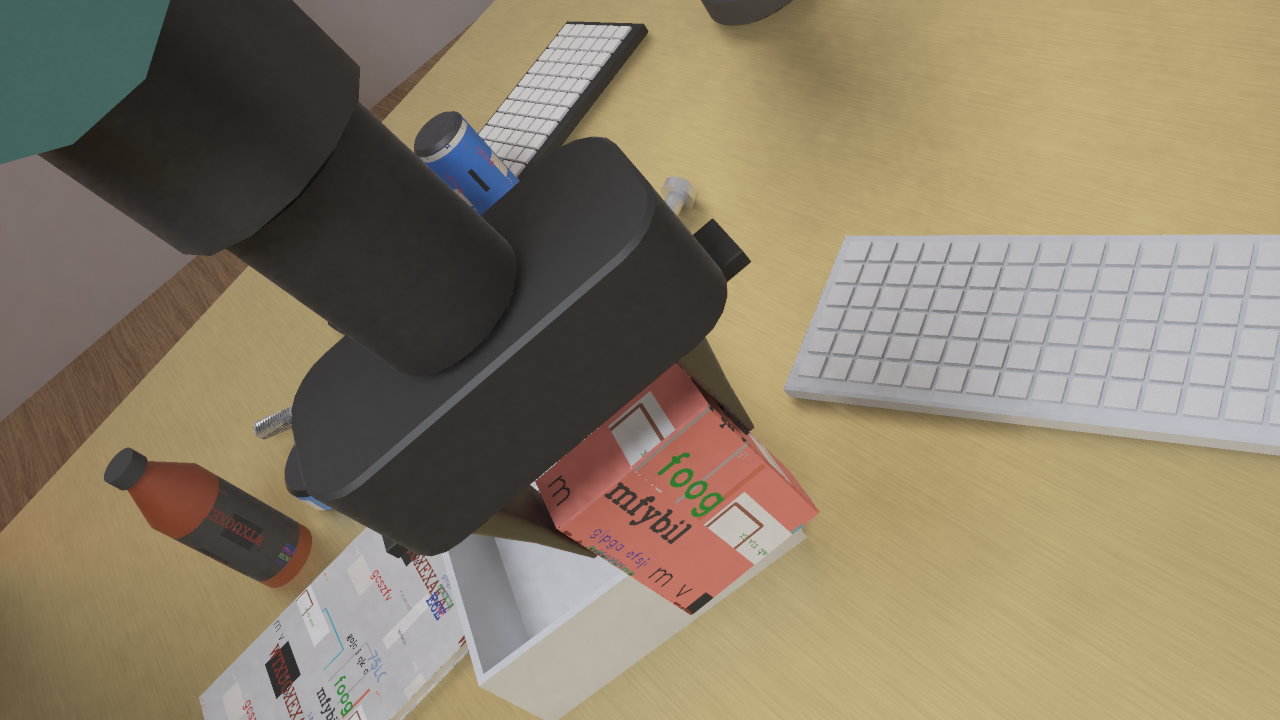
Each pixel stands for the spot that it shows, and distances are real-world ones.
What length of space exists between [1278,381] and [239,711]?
734 millimetres

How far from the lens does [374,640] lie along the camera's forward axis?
72.8cm

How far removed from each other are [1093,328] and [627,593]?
1.003 ft

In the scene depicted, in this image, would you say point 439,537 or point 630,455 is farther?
point 630,455

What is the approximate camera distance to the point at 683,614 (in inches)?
23.61

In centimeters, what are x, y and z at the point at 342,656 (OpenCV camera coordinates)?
(-22.3, 22.2, 73.7)

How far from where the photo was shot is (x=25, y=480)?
322.0 cm

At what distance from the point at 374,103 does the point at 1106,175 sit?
10.338 ft

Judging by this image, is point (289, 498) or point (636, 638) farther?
point (289, 498)

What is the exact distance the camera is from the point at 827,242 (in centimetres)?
72.7

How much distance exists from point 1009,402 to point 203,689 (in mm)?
674

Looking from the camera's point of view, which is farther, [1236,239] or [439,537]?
[1236,239]

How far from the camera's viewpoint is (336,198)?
0.653 feet

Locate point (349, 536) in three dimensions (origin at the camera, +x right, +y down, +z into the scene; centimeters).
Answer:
(-24.4, 14.9, 82.7)

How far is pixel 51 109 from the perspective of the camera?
15.2 cm

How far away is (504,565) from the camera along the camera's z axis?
712 mm

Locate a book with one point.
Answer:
(349,643)

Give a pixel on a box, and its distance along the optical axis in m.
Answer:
(675, 493), 0.311 m

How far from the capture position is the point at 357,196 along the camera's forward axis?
202mm
